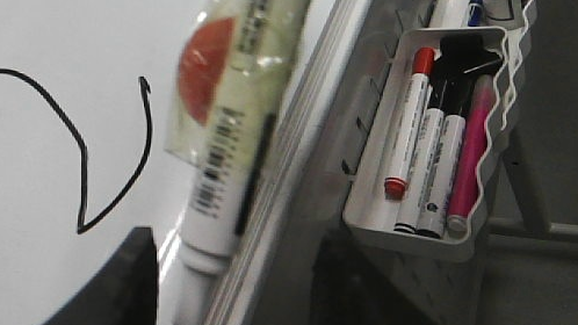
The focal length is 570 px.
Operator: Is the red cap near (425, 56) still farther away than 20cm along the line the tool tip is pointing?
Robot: Yes.
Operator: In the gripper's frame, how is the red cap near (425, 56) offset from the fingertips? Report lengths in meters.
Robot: Shift 0.164m right, 0.058m down and 0.366m forward.
